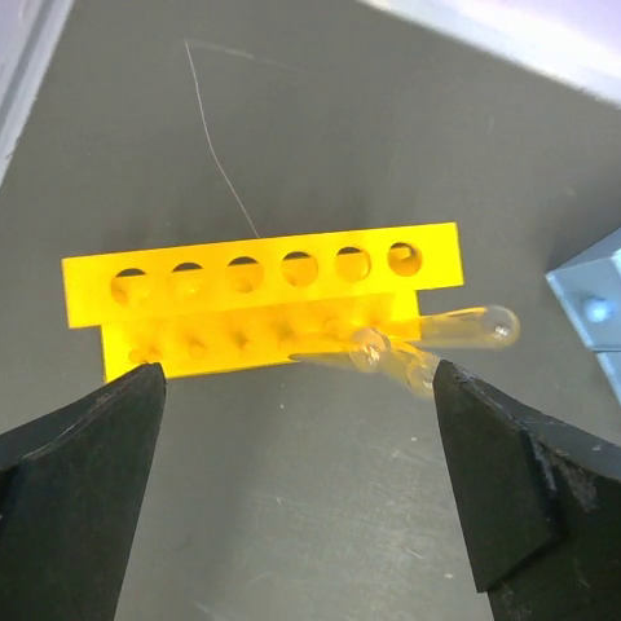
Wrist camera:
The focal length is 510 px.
fingertip-to-yellow test tube rack @ column 223, row 307 lateral offset ... 0.04 meters left
